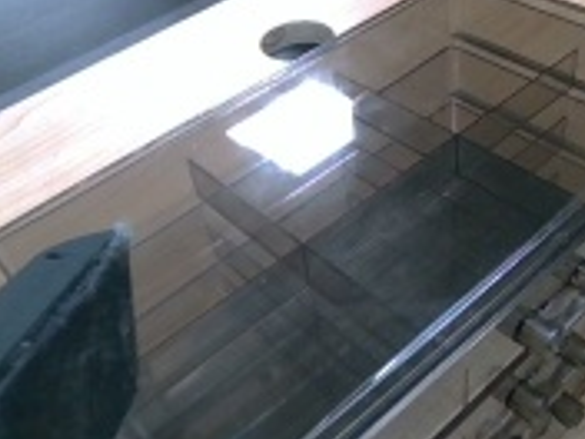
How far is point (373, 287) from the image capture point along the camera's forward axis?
205 millimetres

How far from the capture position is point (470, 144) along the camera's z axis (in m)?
0.254

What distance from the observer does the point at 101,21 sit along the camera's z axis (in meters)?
1.761

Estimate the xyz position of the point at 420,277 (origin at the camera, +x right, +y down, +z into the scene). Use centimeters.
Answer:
(3.8, 1.7, 21.1)

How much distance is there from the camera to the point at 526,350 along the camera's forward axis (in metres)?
0.209

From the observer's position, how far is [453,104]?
327 mm

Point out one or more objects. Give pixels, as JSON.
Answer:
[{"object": "box", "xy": [370, 164]}]

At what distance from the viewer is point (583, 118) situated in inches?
11.41

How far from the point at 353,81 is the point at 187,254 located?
0.096 m

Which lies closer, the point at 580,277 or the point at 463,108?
the point at 580,277

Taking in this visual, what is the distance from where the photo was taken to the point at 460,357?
174 millimetres

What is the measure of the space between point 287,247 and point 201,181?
0.047 metres

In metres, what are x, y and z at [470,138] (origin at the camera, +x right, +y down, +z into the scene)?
(0.064, -0.029, 0.256)

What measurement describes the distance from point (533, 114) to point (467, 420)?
5.35 inches

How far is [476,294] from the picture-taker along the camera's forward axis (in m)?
0.180

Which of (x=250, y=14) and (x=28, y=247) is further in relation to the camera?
(x=250, y=14)

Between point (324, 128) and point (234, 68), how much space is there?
195mm

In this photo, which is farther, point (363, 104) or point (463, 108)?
point (463, 108)
